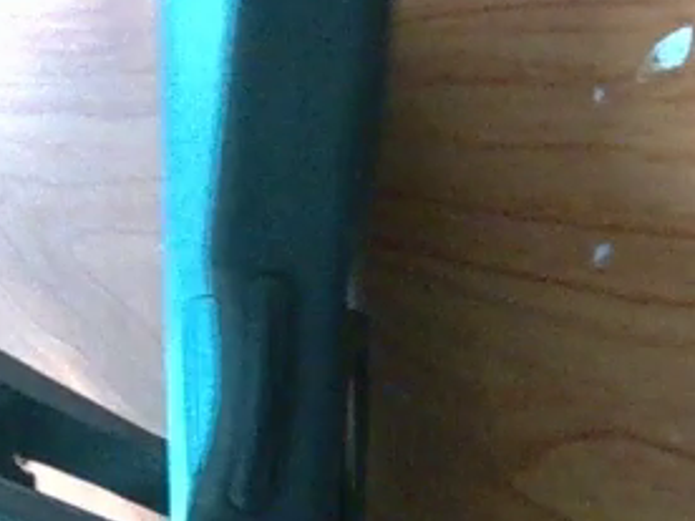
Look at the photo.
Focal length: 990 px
1. Looking at this photo, is point (577, 386) or point (273, 436) farther from where the picture was taken?
point (577, 386)
2. between point (215, 507) and point (567, 313) which is further from camera
point (567, 313)
3. Point (16, 313) — depth (inches)?
12.4 inches
4. Ranking point (681, 127) and point (142, 295) by distance from the camera, which comes out farther?
point (142, 295)
5. Point (16, 313) from point (215, 507), distance (inches)?
10.3 inches
